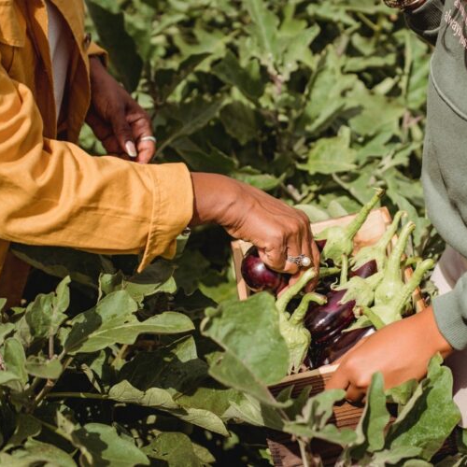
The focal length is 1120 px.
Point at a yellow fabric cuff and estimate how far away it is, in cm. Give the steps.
Pixel: (167, 209)
Edge pixels: (144, 268), (176, 163)
Apparent size = √((176 - 144)² + (268 - 163)²) = 110 px
True size ≈ 12.0 cm
Distance = focal length · true size / apparent size = 1120 · 12.0 / 110 = 122.2 cm
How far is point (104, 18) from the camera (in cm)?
170.6
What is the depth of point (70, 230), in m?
1.21
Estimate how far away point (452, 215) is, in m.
1.32
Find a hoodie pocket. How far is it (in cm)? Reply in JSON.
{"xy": [466, 163], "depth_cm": 125.4}
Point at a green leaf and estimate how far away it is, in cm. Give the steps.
Pixel: (119, 324)
Edge pixels: (70, 332), (186, 316)
Apparent size = √((186 - 70)² + (332 - 316)²) = 117 px
True size ≈ 12.4 cm
Distance = focal length · true size / apparent size = 1120 · 12.4 / 117 = 118.7 cm
